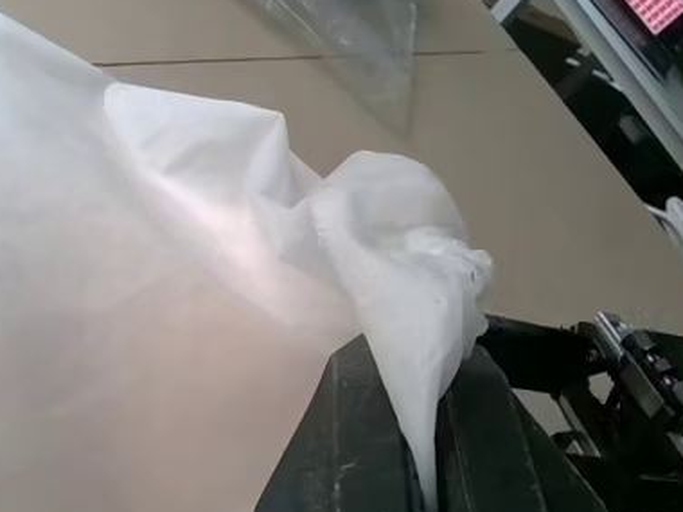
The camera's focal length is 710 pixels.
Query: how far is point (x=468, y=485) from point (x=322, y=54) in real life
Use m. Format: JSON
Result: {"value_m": 0.39}
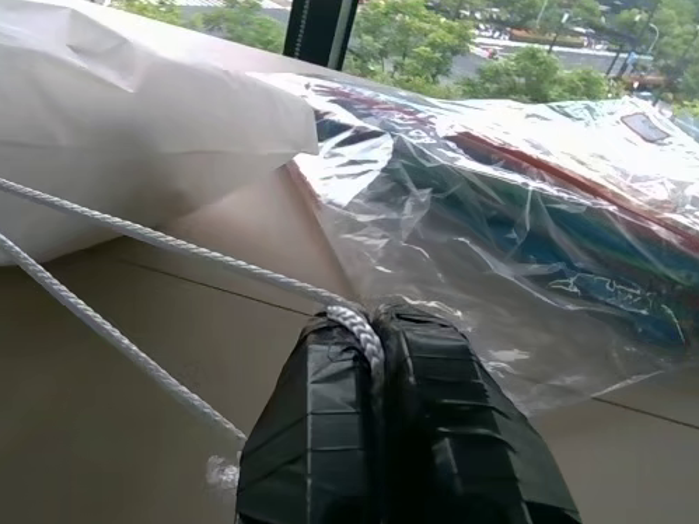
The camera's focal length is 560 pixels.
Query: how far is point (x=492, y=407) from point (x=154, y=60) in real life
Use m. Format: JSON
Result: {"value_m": 0.18}
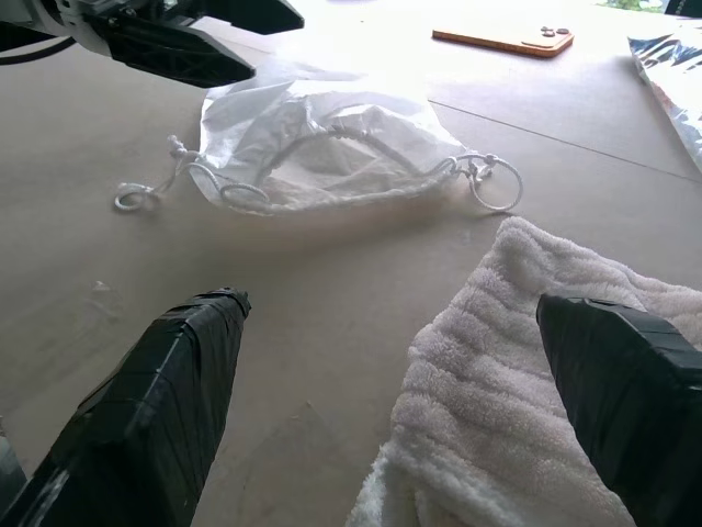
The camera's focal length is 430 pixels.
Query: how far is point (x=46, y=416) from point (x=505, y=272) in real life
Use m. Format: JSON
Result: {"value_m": 0.20}
